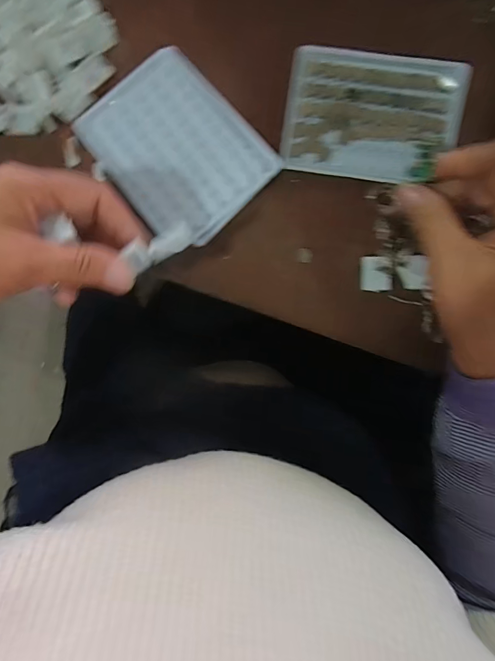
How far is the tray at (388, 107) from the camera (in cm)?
29.6
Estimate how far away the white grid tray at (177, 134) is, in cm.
29.6
